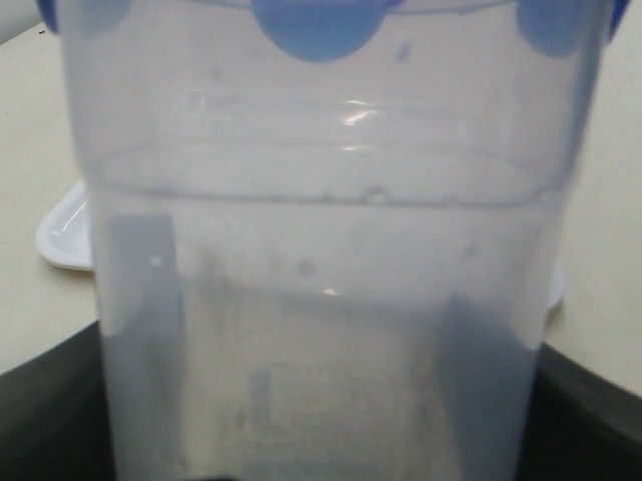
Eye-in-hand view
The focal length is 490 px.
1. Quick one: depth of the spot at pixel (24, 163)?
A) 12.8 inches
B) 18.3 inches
A
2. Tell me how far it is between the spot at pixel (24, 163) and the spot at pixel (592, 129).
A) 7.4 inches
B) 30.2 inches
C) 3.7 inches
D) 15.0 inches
D
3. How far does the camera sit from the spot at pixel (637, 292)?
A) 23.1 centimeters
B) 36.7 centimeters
A
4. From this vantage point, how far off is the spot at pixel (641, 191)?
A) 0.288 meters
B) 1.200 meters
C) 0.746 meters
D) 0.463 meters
A
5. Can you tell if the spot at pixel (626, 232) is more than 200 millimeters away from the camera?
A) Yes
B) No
A
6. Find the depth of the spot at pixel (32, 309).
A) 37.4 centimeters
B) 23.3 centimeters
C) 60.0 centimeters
B
